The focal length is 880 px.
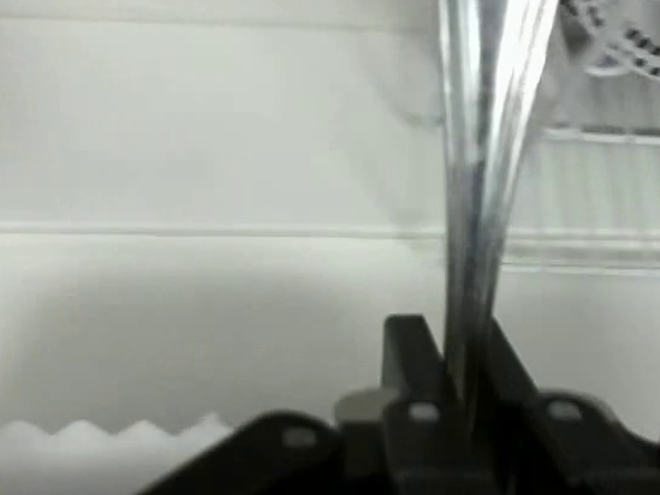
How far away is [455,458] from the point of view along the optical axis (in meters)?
0.116

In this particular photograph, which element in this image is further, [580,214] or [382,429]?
[580,214]

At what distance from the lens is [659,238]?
0.591 meters

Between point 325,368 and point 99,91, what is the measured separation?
0.233 meters

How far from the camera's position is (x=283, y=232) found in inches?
21.72

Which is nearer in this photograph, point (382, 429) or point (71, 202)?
point (382, 429)

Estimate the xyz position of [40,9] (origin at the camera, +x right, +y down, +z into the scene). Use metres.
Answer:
(-0.192, -0.158, 0.579)

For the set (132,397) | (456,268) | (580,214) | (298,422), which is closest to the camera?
(298,422)

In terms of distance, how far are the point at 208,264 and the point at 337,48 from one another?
0.184m

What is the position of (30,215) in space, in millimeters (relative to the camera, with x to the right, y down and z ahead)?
(-183, -19, 530)

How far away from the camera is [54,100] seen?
1.849 ft

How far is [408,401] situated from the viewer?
0.430ft

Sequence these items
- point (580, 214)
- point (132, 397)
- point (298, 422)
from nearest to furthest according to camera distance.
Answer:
1. point (298, 422)
2. point (132, 397)
3. point (580, 214)

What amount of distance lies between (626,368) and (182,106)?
12.87 inches

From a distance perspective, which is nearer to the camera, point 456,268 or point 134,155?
point 456,268

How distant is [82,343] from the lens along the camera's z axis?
50.5 cm

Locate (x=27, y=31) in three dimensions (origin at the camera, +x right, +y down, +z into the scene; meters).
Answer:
(-0.202, -0.143, 0.581)

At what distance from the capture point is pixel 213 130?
573 millimetres

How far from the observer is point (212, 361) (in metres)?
0.512

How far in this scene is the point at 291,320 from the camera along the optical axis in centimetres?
52.9

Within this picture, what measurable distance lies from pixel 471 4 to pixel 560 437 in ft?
0.204

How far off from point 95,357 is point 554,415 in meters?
0.412

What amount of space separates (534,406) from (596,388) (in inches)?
17.29
